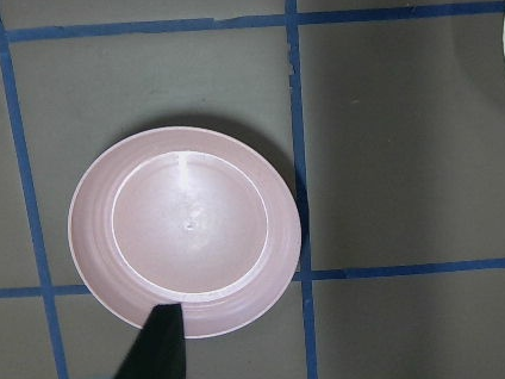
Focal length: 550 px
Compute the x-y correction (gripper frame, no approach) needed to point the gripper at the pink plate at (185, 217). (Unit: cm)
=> The gripper should go 11.3 cm left and 5.9 cm down.
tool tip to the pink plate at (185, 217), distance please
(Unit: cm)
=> It measures 32.1 cm.
